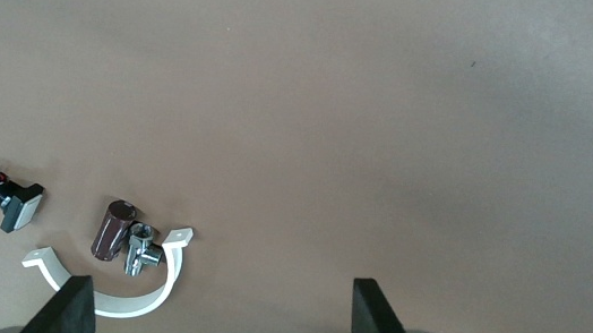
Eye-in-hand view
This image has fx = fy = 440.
Is the metal fitting at (138, 253) still farther away than 0.39 m along the line the tool tip is pointing? Answer yes or no.

No.

So is the metal fitting at (138, 253) left of the fingers, or right of them?

Left.

